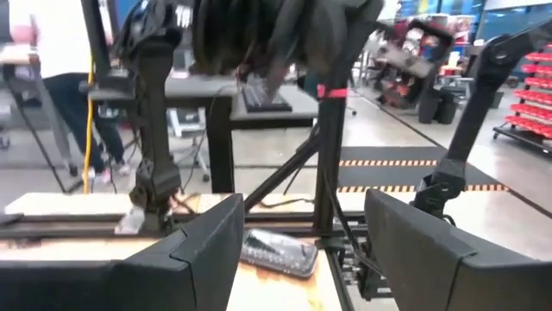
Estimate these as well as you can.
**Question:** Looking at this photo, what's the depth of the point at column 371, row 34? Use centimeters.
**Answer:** 19.4 cm

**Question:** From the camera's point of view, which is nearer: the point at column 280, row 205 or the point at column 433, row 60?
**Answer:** the point at column 433, row 60

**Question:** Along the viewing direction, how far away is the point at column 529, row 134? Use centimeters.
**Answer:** 310.0 cm

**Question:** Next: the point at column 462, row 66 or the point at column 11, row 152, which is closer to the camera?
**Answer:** the point at column 11, row 152

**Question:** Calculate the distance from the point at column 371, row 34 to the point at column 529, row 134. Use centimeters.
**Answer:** 400.3 cm

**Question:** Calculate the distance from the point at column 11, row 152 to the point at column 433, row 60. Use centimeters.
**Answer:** 396.2 cm

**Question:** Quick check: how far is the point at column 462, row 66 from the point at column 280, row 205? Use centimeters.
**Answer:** 451.9 cm

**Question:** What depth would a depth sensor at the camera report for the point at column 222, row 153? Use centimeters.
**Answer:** 102.8 cm

